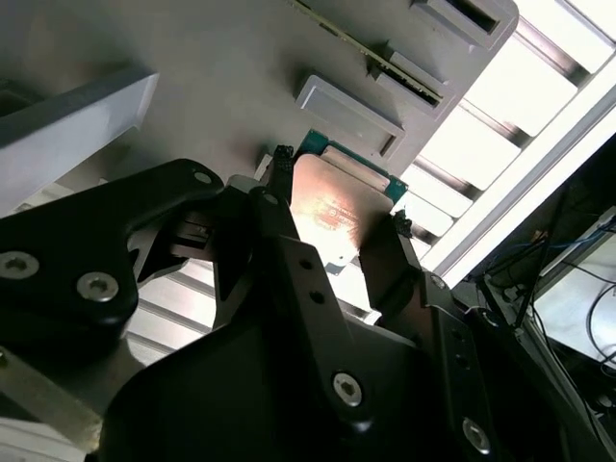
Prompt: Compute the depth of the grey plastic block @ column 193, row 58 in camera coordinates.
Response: Roughly 0.191 m.

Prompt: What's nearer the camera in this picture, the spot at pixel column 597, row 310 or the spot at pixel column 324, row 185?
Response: The spot at pixel column 324, row 185.

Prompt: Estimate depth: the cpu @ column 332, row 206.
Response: Roughly 0.148 m.

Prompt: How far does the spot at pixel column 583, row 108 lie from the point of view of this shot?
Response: Roughly 0.206 m.

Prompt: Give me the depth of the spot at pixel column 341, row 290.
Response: Roughly 0.279 m.

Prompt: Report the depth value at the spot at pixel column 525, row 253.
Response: Roughly 1.198 m.

